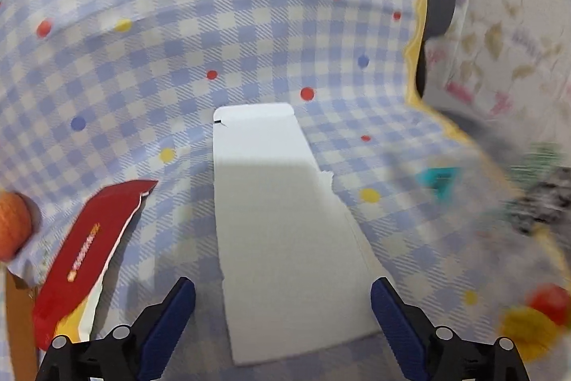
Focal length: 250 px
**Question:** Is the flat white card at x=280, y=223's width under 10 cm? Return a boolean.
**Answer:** true

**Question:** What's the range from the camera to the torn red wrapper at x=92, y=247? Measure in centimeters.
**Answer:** around 13 cm

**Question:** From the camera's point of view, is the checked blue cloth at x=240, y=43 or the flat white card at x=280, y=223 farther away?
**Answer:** the checked blue cloth

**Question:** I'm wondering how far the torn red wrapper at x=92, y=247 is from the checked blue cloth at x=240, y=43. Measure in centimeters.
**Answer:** around 20 cm

